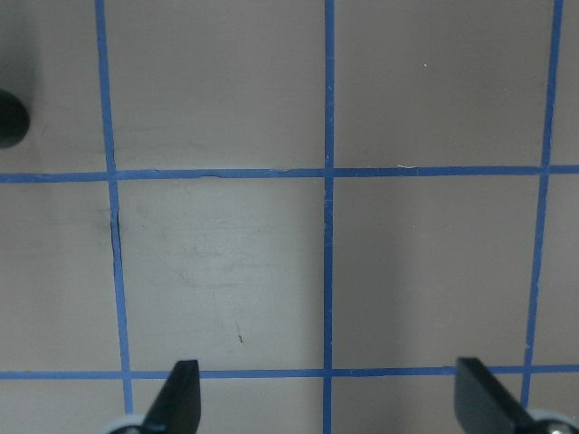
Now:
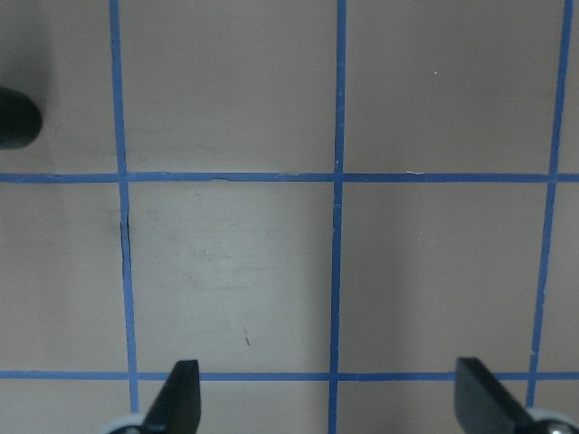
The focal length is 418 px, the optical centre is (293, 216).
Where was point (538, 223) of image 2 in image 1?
[531, 216]
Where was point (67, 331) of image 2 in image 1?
[59, 331]
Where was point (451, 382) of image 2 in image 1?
[447, 378]
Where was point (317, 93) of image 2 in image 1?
[307, 88]
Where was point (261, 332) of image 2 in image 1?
[254, 329]
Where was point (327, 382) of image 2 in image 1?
[321, 379]
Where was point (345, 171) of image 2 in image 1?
[335, 166]
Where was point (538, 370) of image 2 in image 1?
[533, 363]
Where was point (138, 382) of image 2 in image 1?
[132, 380]
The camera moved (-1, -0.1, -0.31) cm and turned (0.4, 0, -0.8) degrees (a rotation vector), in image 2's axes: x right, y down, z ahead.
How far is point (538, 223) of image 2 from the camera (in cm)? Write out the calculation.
Same point in image 1: (531, 216)
Lens distortion: small
Without the rotation = (531, 216) rotated by (-0.4, 0, 0.8) degrees = (531, 222)
Shift in x = 531 - 538 = -7 px, too small to triangulate
Estimated depth: about 47.5 cm
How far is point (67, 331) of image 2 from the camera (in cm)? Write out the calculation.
Same point in image 1: (59, 331)
Lens distortion: small
Without the rotation = (59, 331) rotated by (-0.4, 0, 0.8) degrees = (57, 331)
Shift in x = 57 - 67 = -10 px
Pixels from centre = 57 - 293 = -236 px
Depth = (focal length * move right - pixels from centre * move ahead) / shift = (418 * (-1) - (-236) * (-0.31)) / (-10) = (-418 - 73.16) / (-10) = -491.16 / (-10) = 49.1 cm
